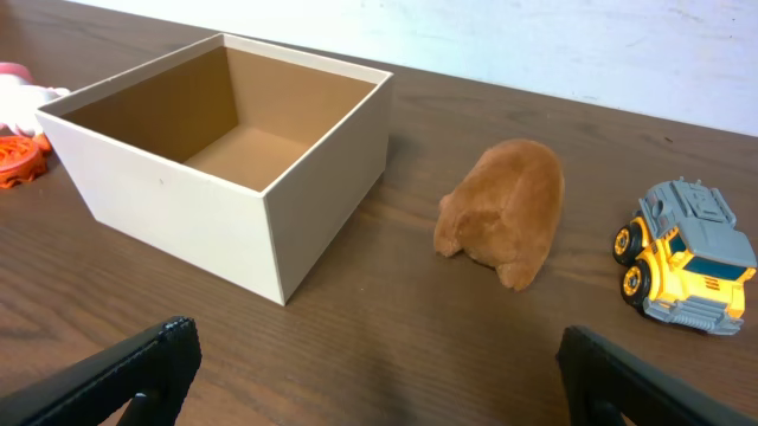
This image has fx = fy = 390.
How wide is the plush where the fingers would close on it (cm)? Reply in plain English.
7.5 centimeters, roughly.
